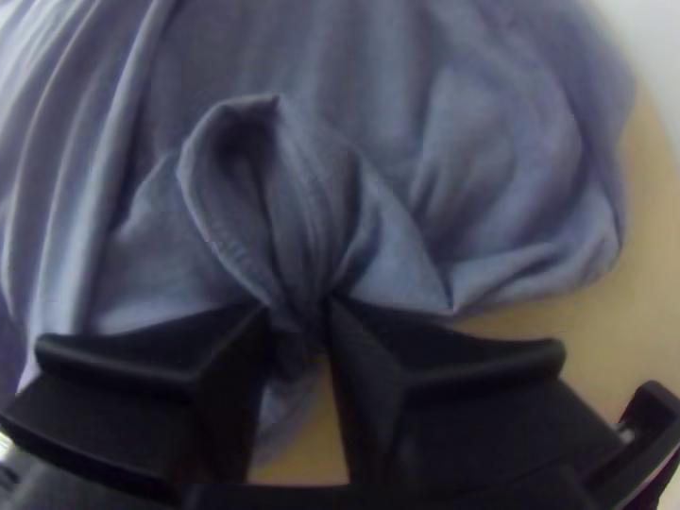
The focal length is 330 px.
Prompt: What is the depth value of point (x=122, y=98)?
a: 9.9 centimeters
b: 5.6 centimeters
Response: a

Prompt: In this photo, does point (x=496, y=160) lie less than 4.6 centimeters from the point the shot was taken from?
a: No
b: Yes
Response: a

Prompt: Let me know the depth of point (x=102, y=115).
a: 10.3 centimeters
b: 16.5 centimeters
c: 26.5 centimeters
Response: a

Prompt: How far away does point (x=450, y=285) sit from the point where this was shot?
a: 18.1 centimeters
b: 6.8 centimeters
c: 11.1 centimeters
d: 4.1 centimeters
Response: c

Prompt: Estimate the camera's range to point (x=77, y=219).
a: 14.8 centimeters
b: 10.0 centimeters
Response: b

